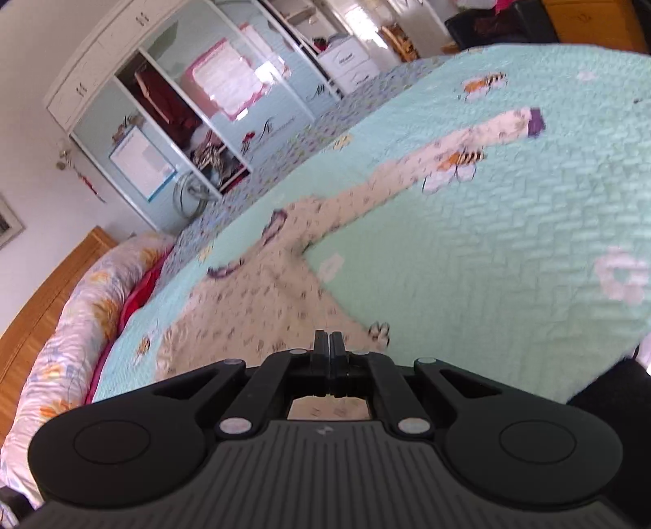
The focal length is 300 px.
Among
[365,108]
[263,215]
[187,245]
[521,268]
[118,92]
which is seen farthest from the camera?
[118,92]

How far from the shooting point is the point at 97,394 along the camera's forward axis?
2.426ft

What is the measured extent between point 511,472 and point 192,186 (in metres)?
2.756

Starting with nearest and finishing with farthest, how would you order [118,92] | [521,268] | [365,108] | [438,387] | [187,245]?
[438,387]
[521,268]
[365,108]
[187,245]
[118,92]

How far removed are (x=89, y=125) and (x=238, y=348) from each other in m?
2.876

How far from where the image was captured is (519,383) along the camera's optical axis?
6.20 inches

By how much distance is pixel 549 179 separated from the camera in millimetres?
246

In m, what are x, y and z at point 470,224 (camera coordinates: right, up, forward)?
(0.149, 0.042, 0.289)

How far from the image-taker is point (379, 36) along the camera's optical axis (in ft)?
8.701

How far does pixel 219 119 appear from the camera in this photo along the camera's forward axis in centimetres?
216.3

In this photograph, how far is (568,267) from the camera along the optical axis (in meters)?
0.180

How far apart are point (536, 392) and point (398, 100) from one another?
0.884 metres

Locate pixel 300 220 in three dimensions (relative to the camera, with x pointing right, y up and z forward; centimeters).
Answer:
(-5.1, 8.7, 58.1)

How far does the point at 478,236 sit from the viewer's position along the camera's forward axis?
0.888 feet

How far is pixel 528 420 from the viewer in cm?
5.0

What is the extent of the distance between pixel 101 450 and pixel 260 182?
50.05 inches

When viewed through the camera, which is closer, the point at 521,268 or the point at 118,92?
the point at 521,268

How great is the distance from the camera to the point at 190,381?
7.5cm

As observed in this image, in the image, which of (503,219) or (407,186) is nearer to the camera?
(503,219)

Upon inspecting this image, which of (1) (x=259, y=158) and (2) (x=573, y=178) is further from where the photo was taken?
(1) (x=259, y=158)

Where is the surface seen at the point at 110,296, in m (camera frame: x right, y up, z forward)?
(-0.929, -0.134, 1.061)

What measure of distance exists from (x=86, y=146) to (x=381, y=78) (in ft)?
8.502

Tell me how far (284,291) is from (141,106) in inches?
100.64
